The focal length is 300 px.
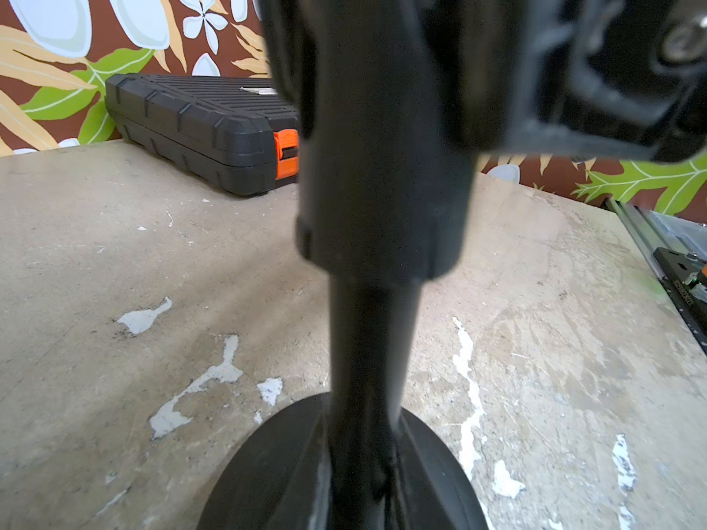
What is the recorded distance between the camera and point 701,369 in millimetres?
226

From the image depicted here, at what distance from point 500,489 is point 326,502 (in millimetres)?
122

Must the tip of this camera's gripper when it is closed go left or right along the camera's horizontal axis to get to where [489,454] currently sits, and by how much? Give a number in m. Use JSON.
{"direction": "right", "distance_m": 0.069}

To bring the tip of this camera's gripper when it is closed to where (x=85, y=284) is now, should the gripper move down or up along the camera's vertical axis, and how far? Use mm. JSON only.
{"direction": "up", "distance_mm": 37}

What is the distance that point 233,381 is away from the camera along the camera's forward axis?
0.554ft

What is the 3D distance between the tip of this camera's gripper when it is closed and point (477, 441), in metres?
0.099

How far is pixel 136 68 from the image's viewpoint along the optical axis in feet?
1.516

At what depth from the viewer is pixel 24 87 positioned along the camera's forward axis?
14.58 inches

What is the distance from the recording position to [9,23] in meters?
0.343

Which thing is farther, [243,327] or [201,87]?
[201,87]

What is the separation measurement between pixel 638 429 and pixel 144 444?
0.897ft

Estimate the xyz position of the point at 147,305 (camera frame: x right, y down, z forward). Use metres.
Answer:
(-0.137, 0.025, 0.204)

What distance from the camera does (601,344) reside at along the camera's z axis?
233mm

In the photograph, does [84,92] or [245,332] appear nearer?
[245,332]

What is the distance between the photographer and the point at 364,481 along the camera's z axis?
7.2 cm

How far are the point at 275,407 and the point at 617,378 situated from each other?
0.235 m

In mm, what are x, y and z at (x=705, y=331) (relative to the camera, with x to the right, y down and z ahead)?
(318, 56, 259)

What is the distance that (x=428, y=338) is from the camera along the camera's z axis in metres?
0.213

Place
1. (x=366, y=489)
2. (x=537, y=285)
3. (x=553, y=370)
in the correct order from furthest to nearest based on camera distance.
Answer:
(x=537, y=285) > (x=553, y=370) > (x=366, y=489)

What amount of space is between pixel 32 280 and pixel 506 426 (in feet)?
1.036

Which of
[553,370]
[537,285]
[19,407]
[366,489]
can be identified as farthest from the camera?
[537,285]

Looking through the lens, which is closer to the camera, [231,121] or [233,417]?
[233,417]

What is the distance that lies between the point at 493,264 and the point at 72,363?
1.087 feet

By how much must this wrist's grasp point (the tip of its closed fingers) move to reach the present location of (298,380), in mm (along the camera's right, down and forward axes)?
(-35, 13, 78)

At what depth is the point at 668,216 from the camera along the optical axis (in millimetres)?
495

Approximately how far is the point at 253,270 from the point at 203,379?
0.096 meters

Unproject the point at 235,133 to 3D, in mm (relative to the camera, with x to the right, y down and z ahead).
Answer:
(-116, -123, 297)
